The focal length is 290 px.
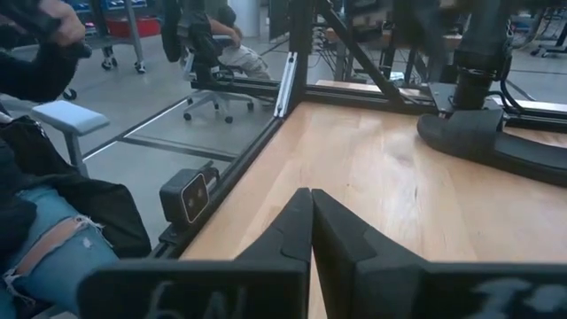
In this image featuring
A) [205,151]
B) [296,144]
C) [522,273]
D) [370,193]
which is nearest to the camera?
[522,273]

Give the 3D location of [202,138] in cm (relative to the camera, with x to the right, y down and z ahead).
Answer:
(-63.9, -17.0, 230.7)

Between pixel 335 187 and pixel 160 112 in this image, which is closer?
pixel 335 187

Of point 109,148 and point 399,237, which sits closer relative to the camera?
point 399,237

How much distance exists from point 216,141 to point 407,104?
1.84m

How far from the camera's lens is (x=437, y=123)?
49.4 cm

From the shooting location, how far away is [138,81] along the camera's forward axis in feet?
12.01

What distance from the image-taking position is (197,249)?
295mm

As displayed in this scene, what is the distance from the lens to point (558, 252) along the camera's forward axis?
0.29 m

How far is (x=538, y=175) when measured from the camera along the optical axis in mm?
398

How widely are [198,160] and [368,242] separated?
6.676 feet

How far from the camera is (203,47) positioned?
2.285ft

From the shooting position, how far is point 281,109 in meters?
0.60

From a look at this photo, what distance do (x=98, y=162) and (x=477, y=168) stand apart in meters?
2.21

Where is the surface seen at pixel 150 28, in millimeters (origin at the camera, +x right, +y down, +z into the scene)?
(-1789, -1779, 3867)

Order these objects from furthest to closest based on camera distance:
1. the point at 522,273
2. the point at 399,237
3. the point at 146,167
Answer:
the point at 146,167
the point at 399,237
the point at 522,273

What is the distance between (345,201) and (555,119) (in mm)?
516

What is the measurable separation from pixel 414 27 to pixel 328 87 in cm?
45.0

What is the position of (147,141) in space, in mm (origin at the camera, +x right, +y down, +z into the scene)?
(-1064, -147, 2266)

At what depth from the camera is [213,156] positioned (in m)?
2.06

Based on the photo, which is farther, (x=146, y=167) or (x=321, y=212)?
(x=146, y=167)

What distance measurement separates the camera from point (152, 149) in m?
2.15

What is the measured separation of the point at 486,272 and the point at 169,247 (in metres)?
0.30
